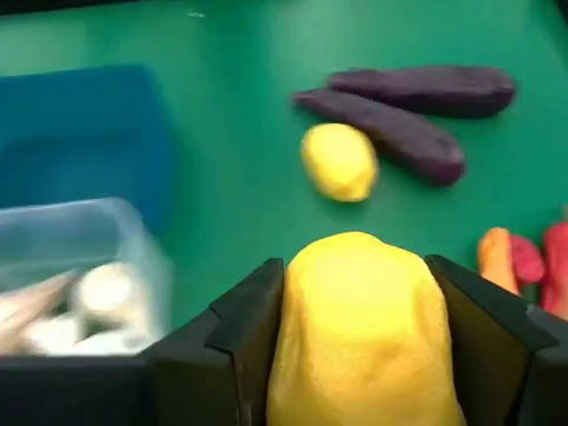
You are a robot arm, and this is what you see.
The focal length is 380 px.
1. What is the distance between the camera and pixel (470, 346) (centimetres)?
Roughly 8 cm.
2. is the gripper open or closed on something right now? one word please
closed
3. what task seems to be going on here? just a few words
picking up and moving produce
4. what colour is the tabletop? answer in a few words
it's green
